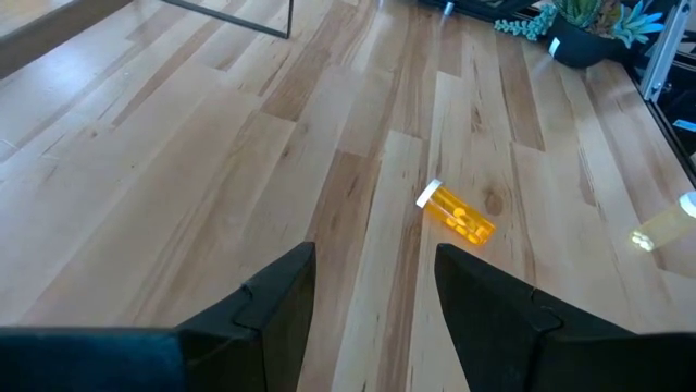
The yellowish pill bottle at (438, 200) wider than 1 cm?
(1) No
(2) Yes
(2)

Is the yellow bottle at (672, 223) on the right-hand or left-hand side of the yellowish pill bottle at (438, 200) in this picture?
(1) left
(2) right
(2)

